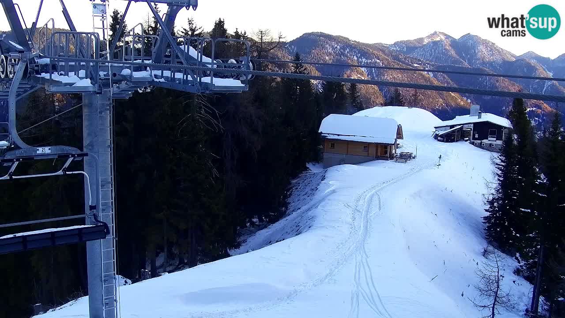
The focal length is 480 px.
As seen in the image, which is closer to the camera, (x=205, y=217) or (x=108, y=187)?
(x=108, y=187)

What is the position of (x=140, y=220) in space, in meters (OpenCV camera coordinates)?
(-8.76, 3.79, 29.34)

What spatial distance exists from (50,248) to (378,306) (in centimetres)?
2050

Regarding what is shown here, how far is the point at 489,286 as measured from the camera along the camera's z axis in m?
22.8

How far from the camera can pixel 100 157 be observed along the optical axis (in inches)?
426

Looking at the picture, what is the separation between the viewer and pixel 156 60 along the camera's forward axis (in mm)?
11906

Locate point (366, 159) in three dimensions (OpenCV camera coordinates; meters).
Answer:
(8.83, 0.07, 50.09)

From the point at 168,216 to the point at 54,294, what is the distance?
25.7 ft

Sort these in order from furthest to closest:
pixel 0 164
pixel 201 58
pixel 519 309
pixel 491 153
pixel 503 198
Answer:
1. pixel 491 153
2. pixel 503 198
3. pixel 519 309
4. pixel 201 58
5. pixel 0 164

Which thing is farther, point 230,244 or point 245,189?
point 245,189

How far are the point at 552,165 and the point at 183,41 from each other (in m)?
23.9

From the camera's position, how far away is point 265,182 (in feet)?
124

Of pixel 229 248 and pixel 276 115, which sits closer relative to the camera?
pixel 229 248

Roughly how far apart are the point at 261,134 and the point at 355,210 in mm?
12150

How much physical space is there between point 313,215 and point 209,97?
38.6 feet

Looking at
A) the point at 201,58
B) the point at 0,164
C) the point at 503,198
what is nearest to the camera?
the point at 0,164

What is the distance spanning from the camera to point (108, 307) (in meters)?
10.9

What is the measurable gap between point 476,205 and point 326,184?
44.0 ft

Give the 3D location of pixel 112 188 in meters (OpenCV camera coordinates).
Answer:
(-3.96, 0.70, 11.12)

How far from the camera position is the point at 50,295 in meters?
28.2

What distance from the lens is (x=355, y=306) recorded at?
15445 millimetres

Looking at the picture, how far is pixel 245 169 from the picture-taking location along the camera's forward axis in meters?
38.7

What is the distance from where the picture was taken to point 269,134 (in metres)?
39.1
